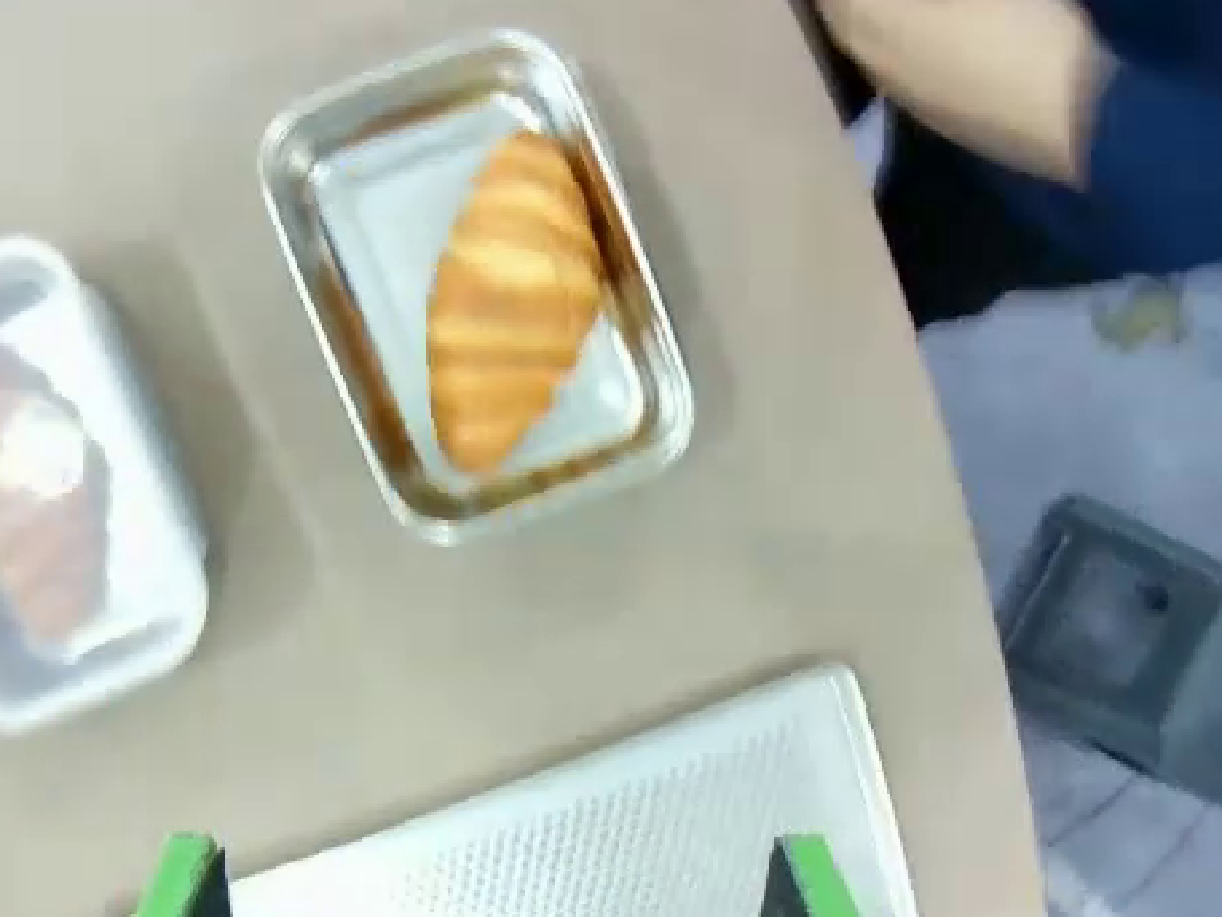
> How wide must the gripper open to fit around the bread at (518,293)?
Probably around 2.5 inches.
> What does the bread at (518,293) measure lengthwise?
It comes to about 5.1 inches.
